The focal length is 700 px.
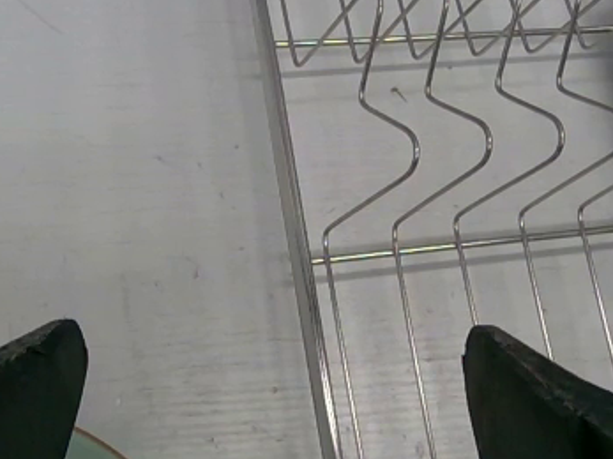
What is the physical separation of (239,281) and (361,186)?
0.077m

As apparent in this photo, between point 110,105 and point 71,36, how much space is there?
44mm

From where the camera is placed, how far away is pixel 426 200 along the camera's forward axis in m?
0.341

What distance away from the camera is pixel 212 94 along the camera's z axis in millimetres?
347

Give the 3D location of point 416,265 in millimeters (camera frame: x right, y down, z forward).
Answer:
(52, 17, 331)

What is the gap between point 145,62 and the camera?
348mm

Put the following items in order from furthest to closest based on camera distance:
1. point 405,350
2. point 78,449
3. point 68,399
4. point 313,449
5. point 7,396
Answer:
point 405,350, point 313,449, point 78,449, point 68,399, point 7,396

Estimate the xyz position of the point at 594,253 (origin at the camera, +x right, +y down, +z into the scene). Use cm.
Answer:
(14.4, 1.2, 34.7)

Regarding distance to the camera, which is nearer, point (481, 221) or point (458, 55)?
point (481, 221)

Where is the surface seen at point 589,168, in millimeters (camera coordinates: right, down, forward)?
(149, -32, 369)

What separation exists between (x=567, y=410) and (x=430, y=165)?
265mm

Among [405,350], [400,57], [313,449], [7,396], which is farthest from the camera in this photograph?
[400,57]

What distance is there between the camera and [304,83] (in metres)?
0.356

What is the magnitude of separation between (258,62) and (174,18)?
0.050 metres

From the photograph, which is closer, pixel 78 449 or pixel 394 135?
pixel 78 449

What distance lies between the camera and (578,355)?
0.327 metres

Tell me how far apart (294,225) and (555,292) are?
13.1cm

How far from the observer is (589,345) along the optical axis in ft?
1.081

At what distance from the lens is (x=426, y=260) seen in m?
0.333

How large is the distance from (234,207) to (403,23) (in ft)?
0.459

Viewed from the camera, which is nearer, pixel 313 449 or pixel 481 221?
pixel 313 449

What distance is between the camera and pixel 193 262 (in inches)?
12.47

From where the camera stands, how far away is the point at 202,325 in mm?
308
